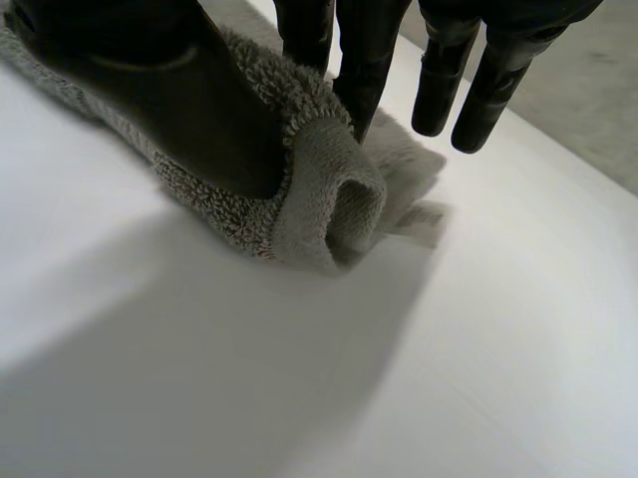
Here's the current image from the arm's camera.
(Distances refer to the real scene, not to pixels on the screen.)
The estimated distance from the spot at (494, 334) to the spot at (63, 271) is 299 mm.
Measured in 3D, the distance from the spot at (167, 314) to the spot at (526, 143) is 485 mm.
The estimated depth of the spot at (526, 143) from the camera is 507 mm.
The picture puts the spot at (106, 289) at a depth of 222 mm.
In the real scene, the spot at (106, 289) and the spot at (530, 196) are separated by 423 mm, point to point.
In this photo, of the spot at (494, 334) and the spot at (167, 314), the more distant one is the spot at (494, 334).
